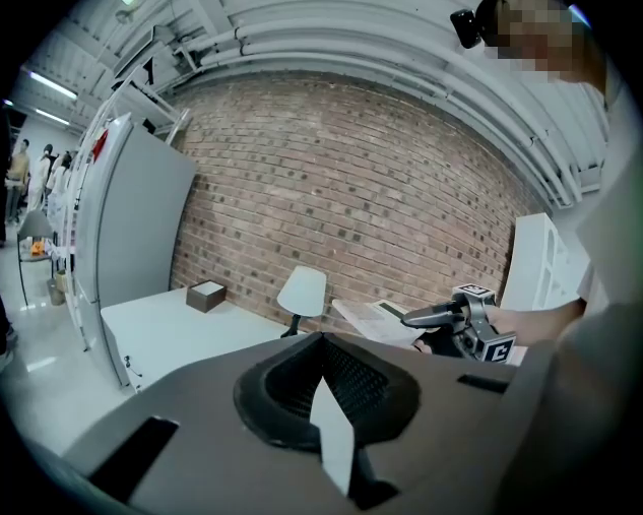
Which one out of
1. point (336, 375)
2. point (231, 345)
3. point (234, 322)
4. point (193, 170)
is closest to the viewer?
point (336, 375)

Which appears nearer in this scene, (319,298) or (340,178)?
(319,298)

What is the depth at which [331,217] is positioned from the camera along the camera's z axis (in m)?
0.78

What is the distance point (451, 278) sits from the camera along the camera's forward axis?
751 mm

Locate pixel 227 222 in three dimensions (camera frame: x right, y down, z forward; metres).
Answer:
(-0.555, -0.203, 0.808)

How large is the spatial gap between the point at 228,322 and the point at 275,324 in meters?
0.25

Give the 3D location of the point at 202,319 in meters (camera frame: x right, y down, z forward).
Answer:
(-0.543, 0.284, 0.570)

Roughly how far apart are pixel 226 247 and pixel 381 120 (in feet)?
4.06

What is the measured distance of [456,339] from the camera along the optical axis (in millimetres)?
183

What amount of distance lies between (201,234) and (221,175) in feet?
1.29

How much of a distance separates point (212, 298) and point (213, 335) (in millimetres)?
229

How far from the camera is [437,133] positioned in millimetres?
716

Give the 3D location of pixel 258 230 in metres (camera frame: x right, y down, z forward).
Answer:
(-0.346, -0.151, 0.800)

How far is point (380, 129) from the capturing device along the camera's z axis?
73.9 centimetres

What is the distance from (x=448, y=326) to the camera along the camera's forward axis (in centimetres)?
19.7

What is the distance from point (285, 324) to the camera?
811mm

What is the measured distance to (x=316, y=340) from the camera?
9.6cm

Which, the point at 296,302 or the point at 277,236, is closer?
the point at 296,302

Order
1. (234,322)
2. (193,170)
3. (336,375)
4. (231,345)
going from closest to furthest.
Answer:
(336,375) < (231,345) < (234,322) < (193,170)

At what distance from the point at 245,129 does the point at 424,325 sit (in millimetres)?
1307

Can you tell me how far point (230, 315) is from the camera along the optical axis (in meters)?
0.70

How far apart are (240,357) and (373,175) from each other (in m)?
0.91
